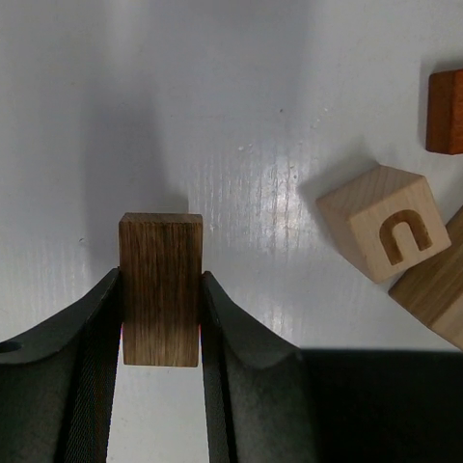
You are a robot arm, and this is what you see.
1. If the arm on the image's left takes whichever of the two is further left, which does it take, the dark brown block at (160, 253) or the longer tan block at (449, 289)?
The dark brown block.
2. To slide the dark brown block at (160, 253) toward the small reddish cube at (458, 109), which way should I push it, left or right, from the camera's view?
Right.
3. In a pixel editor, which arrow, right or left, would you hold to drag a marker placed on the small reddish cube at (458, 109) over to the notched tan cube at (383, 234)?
Left.
